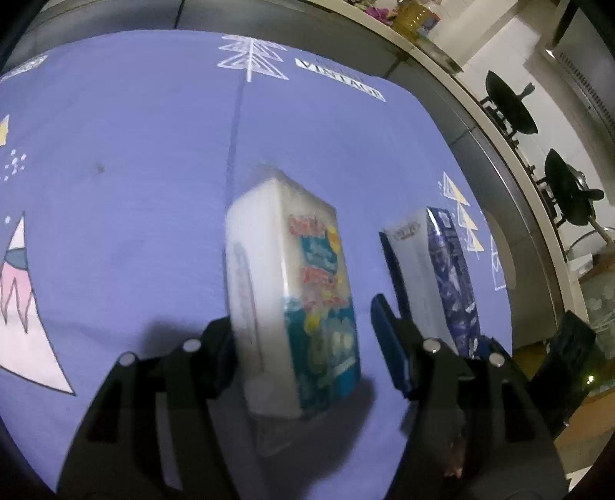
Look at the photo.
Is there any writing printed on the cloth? Yes, the cloth has a word printed near its top edge.
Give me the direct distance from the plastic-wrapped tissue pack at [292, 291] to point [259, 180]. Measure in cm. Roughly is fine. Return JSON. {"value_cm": 10}
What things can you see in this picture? There are two plastic-wrapped packs on a printed purple-blue cloth, black gripper fingers, and a kitchen counter with dark pans on a stove.
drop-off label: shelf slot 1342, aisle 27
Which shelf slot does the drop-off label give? Slot 1342
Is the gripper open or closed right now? The gripper is open, with its fingers spread apart.
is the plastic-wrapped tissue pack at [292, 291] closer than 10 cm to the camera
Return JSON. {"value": true}
